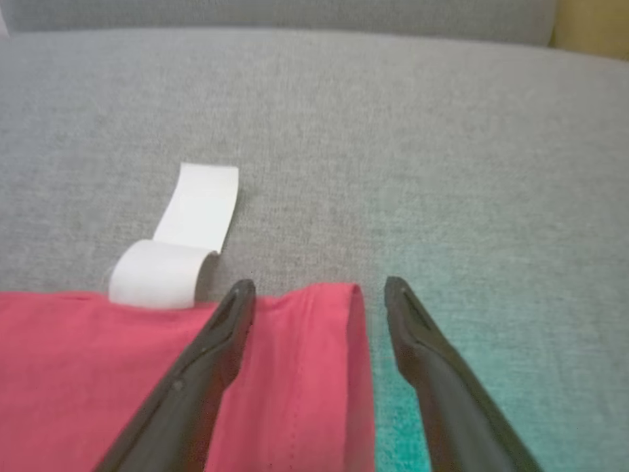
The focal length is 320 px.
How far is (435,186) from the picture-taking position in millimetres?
126

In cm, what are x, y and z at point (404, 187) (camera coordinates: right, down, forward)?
(3.4, -1.9, 12.5)

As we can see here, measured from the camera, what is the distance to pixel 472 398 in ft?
0.205

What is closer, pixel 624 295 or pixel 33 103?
pixel 624 295

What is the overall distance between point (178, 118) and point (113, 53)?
2.41 inches

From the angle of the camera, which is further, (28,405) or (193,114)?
(193,114)

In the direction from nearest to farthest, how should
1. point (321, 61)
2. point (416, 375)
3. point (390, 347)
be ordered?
point (416, 375), point (390, 347), point (321, 61)

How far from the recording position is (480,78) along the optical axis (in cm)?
15.8

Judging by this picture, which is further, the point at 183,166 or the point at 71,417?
the point at 183,166

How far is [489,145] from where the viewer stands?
137mm

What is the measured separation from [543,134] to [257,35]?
0.143 m

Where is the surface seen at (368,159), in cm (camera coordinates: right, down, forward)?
(2.1, -3.0, 13.0)

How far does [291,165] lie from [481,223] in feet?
0.244

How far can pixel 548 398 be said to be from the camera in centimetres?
9.5

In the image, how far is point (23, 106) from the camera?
0.140 metres

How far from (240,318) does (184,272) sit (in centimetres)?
2.5

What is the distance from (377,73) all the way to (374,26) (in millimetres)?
172

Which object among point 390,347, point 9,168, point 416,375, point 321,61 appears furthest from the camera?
point 321,61

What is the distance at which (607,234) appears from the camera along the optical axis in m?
0.121

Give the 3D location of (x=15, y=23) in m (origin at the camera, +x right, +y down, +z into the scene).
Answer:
(-0.276, -0.196, 0.295)

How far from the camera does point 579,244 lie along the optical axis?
118mm

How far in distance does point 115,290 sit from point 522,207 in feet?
0.480

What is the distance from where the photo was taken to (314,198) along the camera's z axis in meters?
0.121
